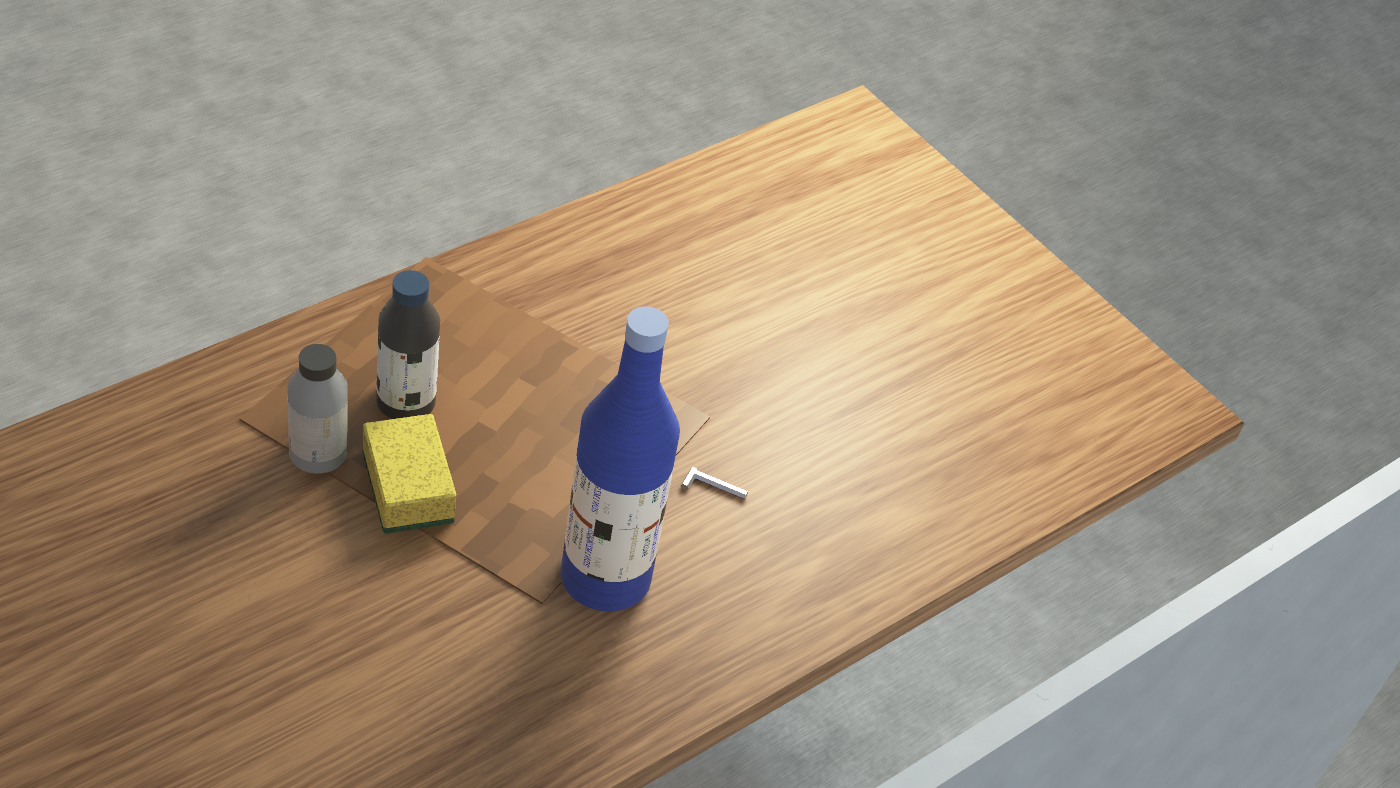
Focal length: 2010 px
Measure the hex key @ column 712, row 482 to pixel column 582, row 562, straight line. Close to 0.18 metres.
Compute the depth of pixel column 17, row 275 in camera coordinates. It's about 2.73 metres away.
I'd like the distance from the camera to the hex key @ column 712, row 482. It's about 1.75 metres away.
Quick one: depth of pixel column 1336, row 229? About 3.18 metres.
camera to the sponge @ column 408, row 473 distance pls Roughly 1.66 metres.
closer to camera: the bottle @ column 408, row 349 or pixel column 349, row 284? The nearer one is the bottle @ column 408, row 349.
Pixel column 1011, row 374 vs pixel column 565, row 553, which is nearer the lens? Should be pixel column 565, row 553.
